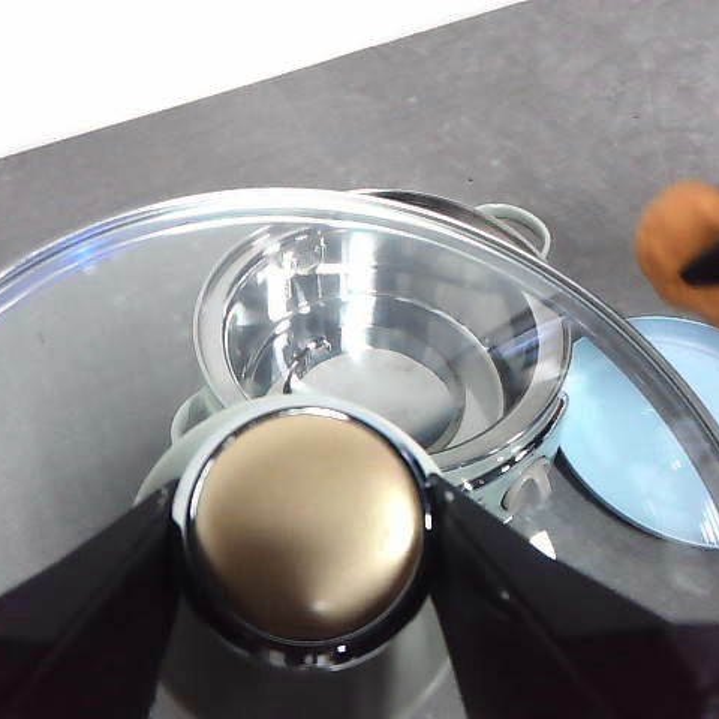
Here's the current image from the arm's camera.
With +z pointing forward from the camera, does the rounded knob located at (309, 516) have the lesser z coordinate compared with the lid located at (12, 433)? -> yes
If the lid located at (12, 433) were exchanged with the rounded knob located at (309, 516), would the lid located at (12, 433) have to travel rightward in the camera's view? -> yes
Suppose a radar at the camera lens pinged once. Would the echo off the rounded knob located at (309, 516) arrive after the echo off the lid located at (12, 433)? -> no
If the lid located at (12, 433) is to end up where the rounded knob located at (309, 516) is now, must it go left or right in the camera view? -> right
